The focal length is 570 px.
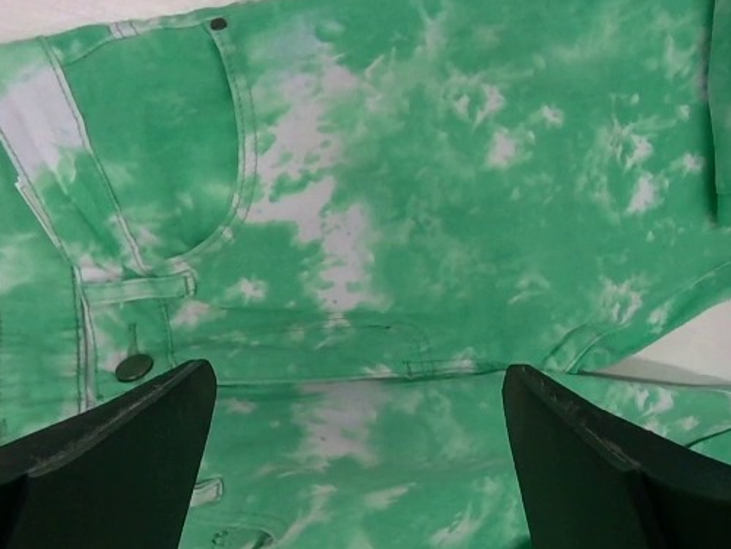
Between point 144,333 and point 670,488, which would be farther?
point 144,333

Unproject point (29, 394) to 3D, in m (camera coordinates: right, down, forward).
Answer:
(-0.167, 0.060, 0.283)

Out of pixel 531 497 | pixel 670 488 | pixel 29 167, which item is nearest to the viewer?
pixel 670 488

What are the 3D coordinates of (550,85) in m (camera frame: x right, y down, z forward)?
(0.102, -0.103, 0.317)

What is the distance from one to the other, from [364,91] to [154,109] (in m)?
0.103

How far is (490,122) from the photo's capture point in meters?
0.310

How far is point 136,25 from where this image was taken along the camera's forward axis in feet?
0.901

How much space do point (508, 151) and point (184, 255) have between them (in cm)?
17.6

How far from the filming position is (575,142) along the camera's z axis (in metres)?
0.319

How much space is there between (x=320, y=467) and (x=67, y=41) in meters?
0.251

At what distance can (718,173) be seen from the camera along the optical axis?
336mm

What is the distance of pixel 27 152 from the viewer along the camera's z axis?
268 mm

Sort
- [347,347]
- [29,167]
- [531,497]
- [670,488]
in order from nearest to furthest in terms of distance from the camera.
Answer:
[670,488], [531,497], [29,167], [347,347]

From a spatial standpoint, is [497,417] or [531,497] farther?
[497,417]

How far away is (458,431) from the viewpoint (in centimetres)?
33.7

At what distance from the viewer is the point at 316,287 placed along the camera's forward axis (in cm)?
30.5

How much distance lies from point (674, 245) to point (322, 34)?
0.777 feet

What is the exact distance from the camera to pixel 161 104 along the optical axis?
10.78 inches

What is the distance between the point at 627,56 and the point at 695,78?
45 mm

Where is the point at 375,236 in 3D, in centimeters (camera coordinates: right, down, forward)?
(0.5, -2.0, 30.8)

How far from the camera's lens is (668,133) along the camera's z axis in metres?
0.336

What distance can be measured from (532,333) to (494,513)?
4.78 inches

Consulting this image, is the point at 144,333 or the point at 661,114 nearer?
the point at 144,333
